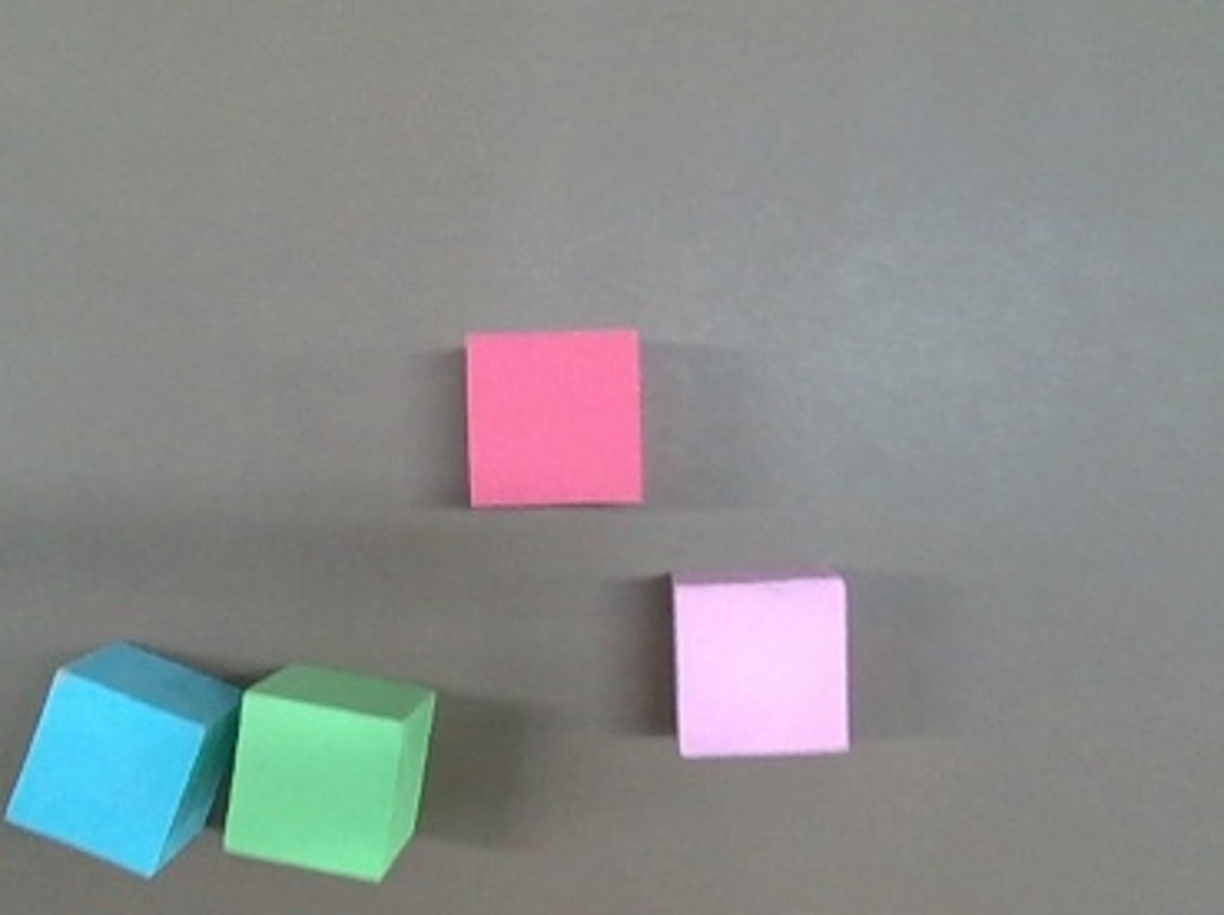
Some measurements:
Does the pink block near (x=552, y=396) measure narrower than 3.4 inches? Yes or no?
yes
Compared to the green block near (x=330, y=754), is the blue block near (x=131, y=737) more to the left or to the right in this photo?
left
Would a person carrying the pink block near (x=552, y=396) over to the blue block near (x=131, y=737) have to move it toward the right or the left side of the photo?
left
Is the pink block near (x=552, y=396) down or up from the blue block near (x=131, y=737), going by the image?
up
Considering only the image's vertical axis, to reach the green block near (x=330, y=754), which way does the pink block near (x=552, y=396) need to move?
down
